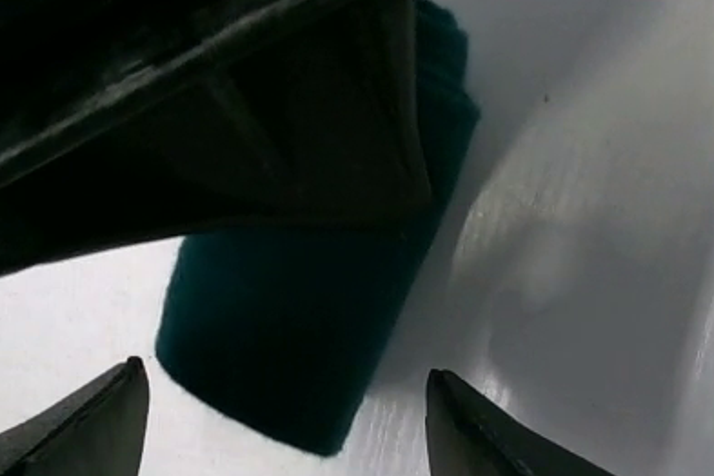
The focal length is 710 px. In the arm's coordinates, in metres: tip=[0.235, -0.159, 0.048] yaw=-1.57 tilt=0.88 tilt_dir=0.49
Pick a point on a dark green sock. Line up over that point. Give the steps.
Dark green sock: at (277, 315)
Where the gripper would land: (285, 381)
Offset right in the image ≈ 0.000 m
Offset up in the image ≈ 0.015 m
Image right, in the arm's axes = (cos(yaw), sin(yaw)) = (cos(-1.57), sin(-1.57)) = (0.001, -1.000)
Image up, in the arm's axes = (-sin(yaw), cos(yaw)) = (1.000, 0.001)
Move = offset right · image right + offset up · image up = 0.000 · (0.001, -1.000) + 0.015 · (1.000, 0.001) = (0.015, 0.000) m
Goal = tip + move = (0.235, -0.159) + (0.015, 0.000) = (0.250, -0.159) m
Distance to move = √(0.015² + 0.000²) = 0.015 m
Already lined up (within 0.02 m)? 0.015 < 0.02, so yes
